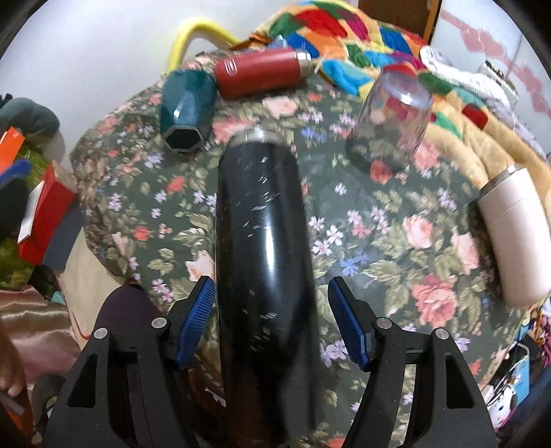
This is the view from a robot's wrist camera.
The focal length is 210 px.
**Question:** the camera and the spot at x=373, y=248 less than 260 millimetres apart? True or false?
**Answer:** true

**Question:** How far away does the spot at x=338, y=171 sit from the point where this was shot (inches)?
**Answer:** approx. 7.5 inches

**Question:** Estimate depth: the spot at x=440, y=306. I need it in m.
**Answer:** approx. 0.135 metres

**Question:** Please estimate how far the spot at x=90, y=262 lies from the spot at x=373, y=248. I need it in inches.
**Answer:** approx. 25.4 inches

